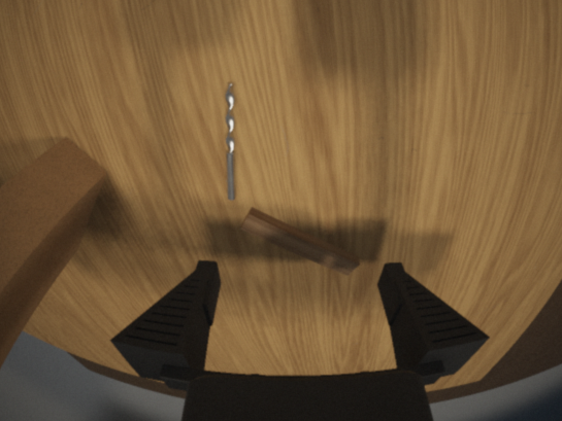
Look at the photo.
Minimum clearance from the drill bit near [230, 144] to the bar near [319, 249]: 1 centimeter
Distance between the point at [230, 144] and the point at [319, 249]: 7 centimeters
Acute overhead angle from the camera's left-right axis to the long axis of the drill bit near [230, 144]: 86 degrees
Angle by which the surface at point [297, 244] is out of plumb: 89 degrees
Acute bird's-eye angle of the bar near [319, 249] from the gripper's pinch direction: 27 degrees
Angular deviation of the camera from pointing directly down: 38 degrees
